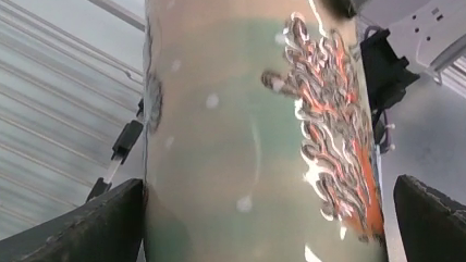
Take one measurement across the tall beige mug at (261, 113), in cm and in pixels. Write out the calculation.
Actual size ~ 7.5 cm
Edge pixels: (145, 116), (369, 111)
Size in the image = sqrt((369 - 145)**2 + (116 - 111)**2) = 224 px
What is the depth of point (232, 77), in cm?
12.9
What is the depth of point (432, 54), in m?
0.530
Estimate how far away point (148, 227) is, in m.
0.129
